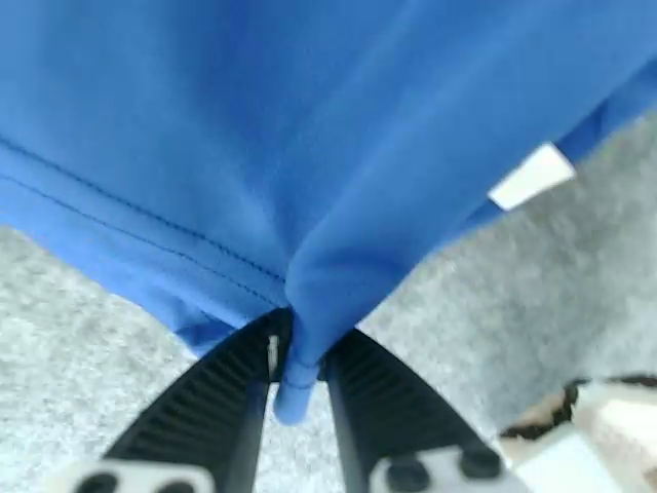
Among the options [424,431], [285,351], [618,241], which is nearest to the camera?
[424,431]

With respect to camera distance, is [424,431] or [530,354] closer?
[424,431]

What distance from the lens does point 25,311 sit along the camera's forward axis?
5.61 inches

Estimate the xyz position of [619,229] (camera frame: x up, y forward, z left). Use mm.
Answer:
(5, 176, -112)

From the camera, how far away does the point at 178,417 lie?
0.09 meters

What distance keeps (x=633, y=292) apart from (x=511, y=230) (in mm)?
83

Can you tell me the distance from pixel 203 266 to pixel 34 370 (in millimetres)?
75

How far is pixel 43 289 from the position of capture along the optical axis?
0.457ft

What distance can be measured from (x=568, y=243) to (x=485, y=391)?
0.265 feet

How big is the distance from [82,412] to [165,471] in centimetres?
12.0

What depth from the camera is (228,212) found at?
132mm

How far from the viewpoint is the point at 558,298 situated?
191 mm

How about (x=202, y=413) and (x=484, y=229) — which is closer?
(x=202, y=413)

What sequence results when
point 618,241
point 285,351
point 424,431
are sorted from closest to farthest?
point 424,431
point 285,351
point 618,241

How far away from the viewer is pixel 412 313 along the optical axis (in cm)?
17.7

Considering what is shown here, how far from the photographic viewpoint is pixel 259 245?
5.31 inches

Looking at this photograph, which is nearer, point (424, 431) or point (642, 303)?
point (424, 431)

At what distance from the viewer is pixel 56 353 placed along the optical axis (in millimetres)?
154

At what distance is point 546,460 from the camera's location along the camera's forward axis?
0.20 meters

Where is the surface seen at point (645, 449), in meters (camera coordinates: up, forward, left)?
(-0.096, 0.215, -0.151)

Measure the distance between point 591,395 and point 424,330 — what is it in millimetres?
101

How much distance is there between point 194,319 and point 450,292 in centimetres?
9.2

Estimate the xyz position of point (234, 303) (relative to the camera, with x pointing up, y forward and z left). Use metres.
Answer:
(-0.018, 0.138, 0.025)
